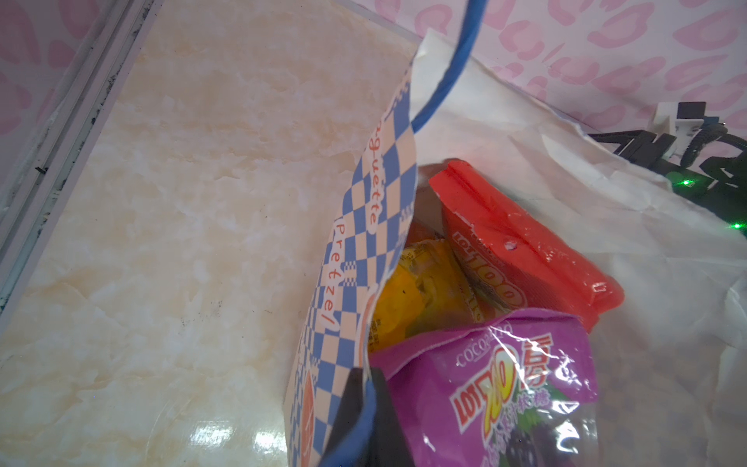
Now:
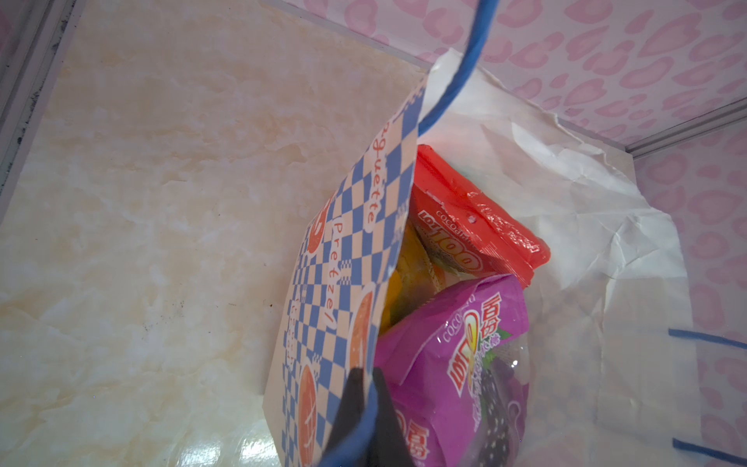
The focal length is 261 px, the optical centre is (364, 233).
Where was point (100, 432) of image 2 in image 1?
[129, 422]
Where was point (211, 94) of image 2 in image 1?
[273, 93]
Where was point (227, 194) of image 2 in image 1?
[277, 196]
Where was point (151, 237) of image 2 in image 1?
[200, 231]
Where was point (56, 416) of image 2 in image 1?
[92, 398]
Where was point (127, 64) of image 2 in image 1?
[198, 56]
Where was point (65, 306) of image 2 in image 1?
[112, 289]
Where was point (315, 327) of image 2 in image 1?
moved
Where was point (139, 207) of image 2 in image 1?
[192, 199]
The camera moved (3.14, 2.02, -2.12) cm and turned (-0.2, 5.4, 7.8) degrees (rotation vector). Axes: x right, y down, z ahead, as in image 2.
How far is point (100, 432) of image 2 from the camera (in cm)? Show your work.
Same point in image 1: (129, 422)
Lens distortion: small, but non-square pixels can throw off triangulation
Depth ≈ 25.6 cm
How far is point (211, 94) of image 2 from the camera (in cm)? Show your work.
Same point in image 1: (273, 93)
Lens distortion: small, but non-square pixels can throw off triangulation
Depth ≈ 35.0 cm
